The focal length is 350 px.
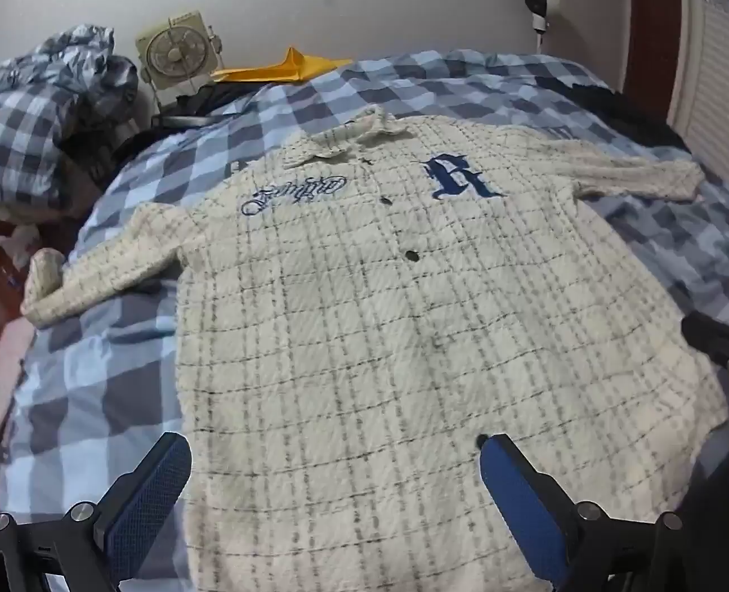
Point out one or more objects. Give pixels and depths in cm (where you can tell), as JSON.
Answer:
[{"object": "blue checked bed cover", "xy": [106, 372], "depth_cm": 30.4}, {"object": "bundled checked quilt", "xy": [44, 108]}, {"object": "small fan", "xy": [177, 54], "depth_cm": 128.9}, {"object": "cream shirt", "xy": [388, 339], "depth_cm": 29.1}, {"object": "yellow envelope", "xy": [292, 66], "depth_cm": 79.6}]

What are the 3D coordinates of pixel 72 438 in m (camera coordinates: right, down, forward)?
(-0.314, 0.145, 0.252)

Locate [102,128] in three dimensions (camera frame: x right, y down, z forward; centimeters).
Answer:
(-105.0, -74.0, 101.1)

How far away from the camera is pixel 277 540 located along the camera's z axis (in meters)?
0.20

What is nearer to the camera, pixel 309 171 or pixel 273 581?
pixel 273 581

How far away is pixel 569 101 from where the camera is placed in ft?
2.27

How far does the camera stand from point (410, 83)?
0.74 meters

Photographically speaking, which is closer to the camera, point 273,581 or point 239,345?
point 273,581

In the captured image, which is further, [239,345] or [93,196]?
[93,196]

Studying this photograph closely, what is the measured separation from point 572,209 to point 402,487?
37.5 centimetres

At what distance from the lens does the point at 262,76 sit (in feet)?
2.68

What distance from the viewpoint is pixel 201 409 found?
261mm

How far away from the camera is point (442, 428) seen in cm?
23.9

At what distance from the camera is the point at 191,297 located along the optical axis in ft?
1.11

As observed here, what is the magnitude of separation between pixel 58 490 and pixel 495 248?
53.8 centimetres

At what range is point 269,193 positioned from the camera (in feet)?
1.45

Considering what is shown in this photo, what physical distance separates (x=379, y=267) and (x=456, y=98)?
1.894ft

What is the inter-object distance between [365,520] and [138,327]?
1.045ft
